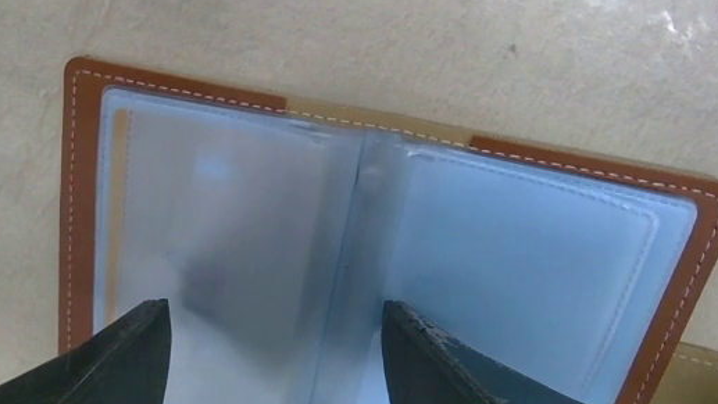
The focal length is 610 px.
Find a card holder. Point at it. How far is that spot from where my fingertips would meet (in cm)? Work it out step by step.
Where the fingertips would meet: pixel (274, 322), depth ≈ 14.8 cm
Card holder: pixel (277, 210), depth ≈ 14.9 cm
Forward = object depth − fingertip depth = 14.9 − 14.8 = 0.1 cm
Right of the fingertips ≈ 0.1 cm
Down from the fingertips ≈ -2.7 cm
Total distance = √(forward² + right² + down²) = √(0.1² + 0.1² + (-2.7)²) = 2.7 cm
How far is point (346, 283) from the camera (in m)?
0.154
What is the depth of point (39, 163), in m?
0.166
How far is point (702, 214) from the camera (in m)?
0.133
